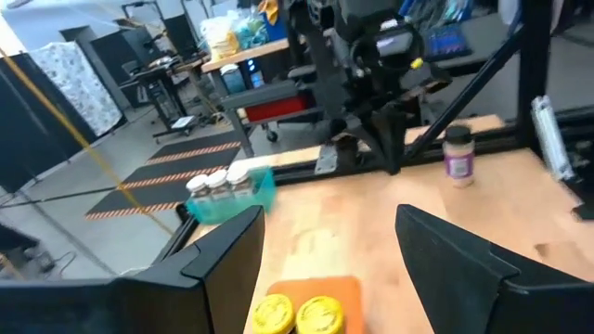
Lining my fingers up with the orange tray seen at column 343, row 288 takes a sideways move of 45 millimeters right.
The approach depth from the fingertips to the orange tray seen at column 343, row 288 is about 206 millimeters.
